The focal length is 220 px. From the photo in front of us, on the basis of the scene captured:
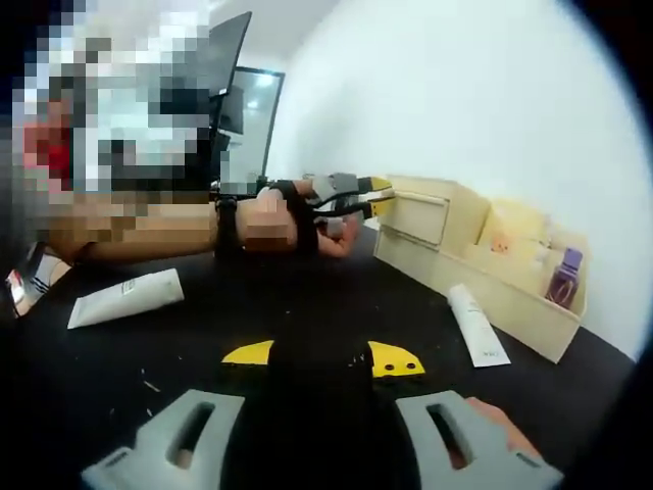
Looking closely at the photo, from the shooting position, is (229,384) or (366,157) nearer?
(229,384)

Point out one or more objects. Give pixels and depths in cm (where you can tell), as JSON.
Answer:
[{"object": "black desk", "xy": [306, 306], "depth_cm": 18.8}, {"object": "plain white wall", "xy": [459, 92], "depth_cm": 36.3}, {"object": "dark monitor", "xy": [229, 61]}]

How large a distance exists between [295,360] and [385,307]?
0.377 ft

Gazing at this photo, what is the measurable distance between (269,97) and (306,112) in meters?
1.341

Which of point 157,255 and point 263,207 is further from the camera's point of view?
point 263,207

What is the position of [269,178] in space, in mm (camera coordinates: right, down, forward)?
(-593, -720, 2212)

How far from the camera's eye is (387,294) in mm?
235

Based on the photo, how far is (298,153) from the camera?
1.412m

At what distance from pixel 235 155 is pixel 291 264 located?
245.6cm

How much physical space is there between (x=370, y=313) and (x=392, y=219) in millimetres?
195

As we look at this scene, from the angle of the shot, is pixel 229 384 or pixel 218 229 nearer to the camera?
pixel 229 384

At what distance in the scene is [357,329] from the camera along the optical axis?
164 millimetres

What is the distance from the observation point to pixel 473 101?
0.335 m

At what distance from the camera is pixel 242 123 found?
120.6 centimetres

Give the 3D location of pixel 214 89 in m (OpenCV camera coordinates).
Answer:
(-0.347, -0.491, 0.484)

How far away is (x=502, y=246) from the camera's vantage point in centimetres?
24.7

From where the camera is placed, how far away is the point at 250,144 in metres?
2.265

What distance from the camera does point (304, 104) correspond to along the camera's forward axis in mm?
1351
